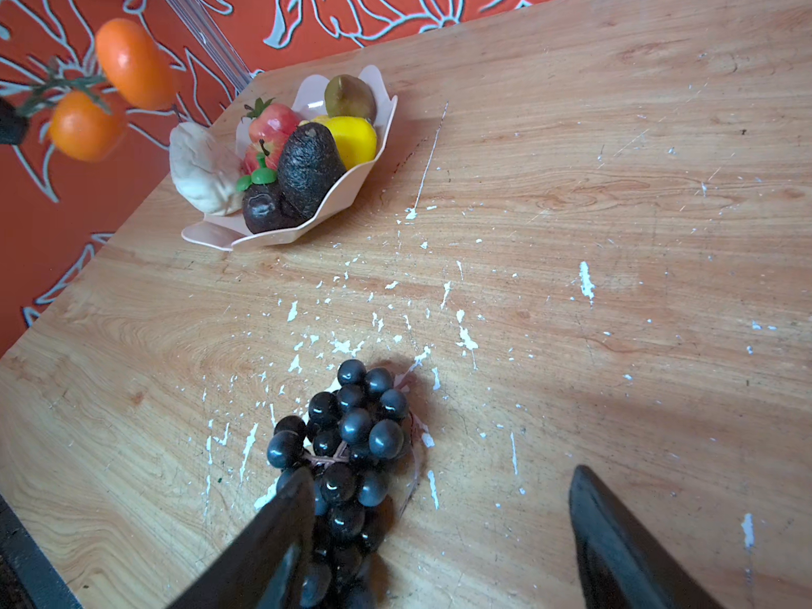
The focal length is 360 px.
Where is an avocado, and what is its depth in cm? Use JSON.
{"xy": [309, 167], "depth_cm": 29.1}
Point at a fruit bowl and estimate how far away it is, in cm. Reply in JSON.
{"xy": [220, 231], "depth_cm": 37.1}
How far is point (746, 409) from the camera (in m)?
0.18
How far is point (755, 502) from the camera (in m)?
0.16
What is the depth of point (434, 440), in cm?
22.5
